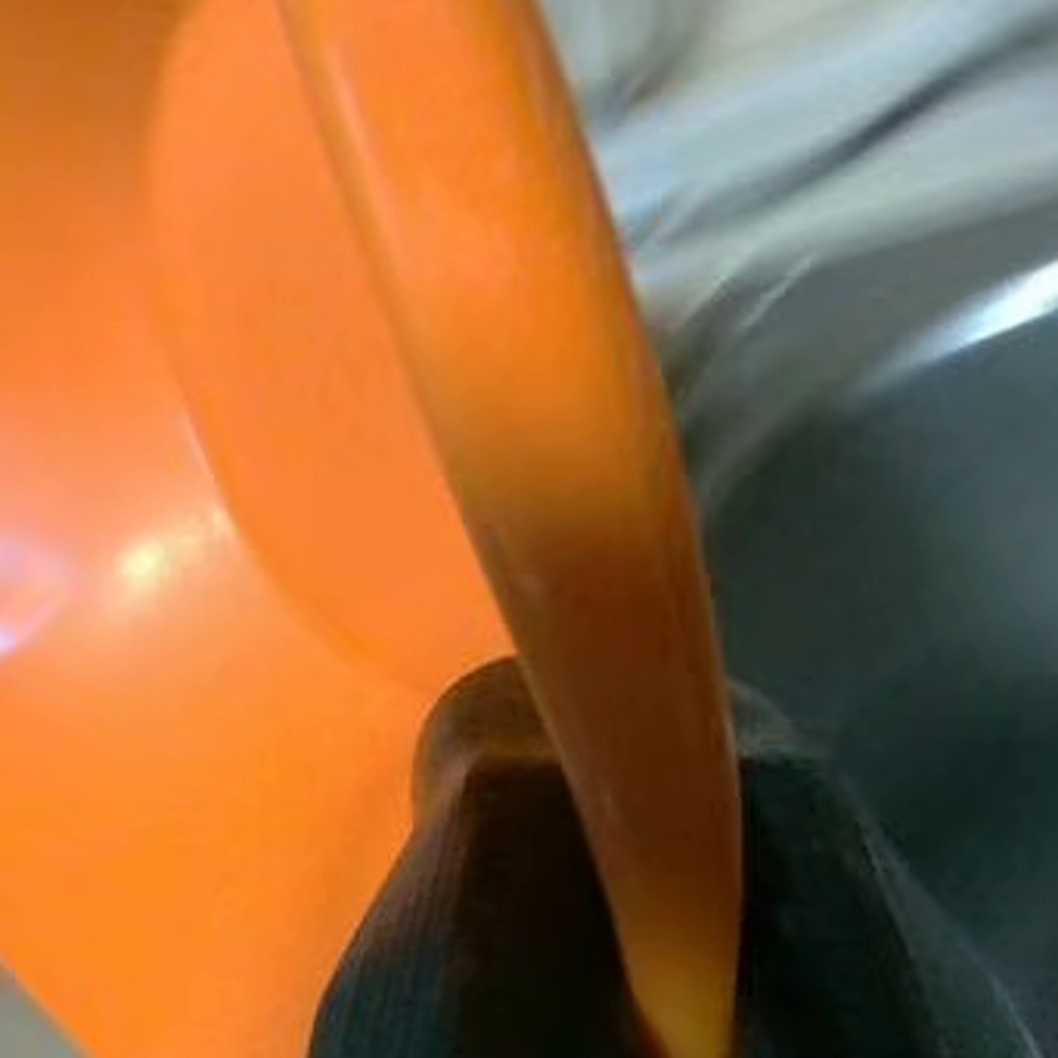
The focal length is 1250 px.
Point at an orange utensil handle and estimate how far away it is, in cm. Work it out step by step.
Location: (544, 376)
Endpoints: (458, 491), (669, 418)
Size in pixels = √((669 − 458)² + (491 − 418)²) = 223 px
Real size ≈ 1.0 cm
Depth = focal length × real size / size in pixels = 1250 × 1.0 / 223 = 5.6 cm
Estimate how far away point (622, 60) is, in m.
0.431
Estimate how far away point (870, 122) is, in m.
0.387
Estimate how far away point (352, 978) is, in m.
0.062
